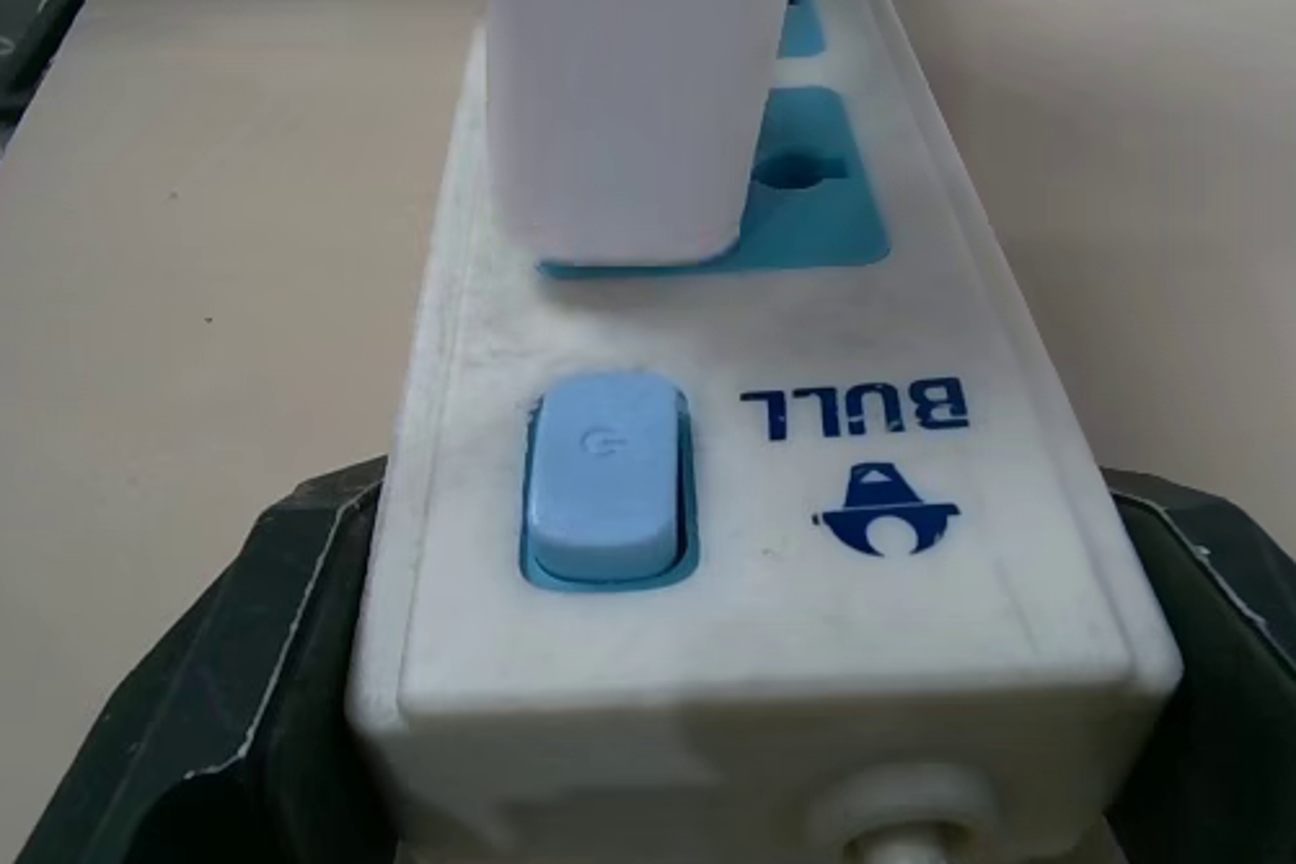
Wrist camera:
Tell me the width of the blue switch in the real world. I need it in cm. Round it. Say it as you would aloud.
One centimetre.

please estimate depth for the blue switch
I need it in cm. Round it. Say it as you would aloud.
Seven centimetres.

